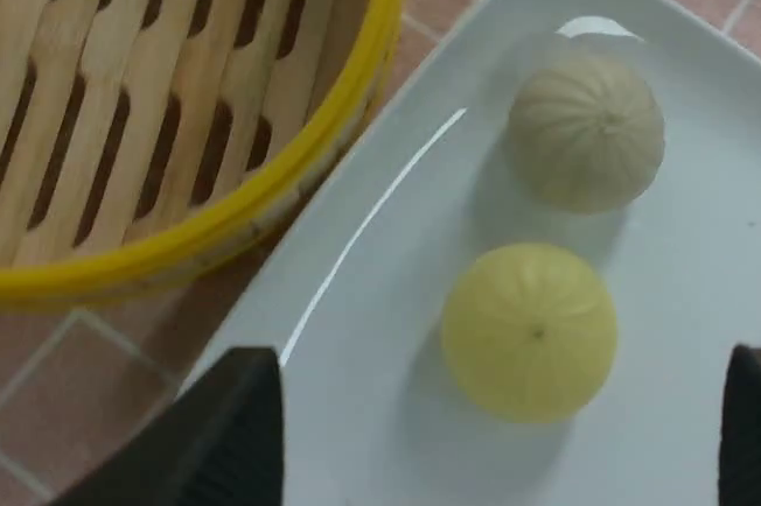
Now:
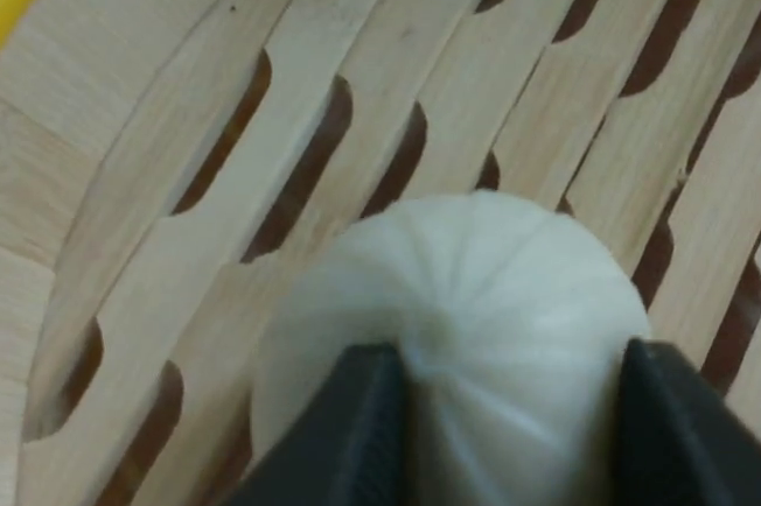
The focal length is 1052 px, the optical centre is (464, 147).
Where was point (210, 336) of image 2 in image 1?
out of view
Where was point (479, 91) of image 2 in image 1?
out of view
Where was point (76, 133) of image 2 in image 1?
out of view
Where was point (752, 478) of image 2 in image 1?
on the gripper
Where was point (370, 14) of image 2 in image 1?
out of view
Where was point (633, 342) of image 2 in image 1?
on the gripper
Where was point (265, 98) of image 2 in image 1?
out of view
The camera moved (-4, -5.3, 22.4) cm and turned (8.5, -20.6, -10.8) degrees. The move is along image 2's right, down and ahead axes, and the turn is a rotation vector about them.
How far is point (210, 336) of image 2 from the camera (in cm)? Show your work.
Match in image 1: out of view, so can't triangulate
Depth by eye ≈ 16.0 cm
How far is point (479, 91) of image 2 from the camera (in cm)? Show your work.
Match in image 1: out of view, so can't triangulate
Depth by eye ≈ 16.7 cm
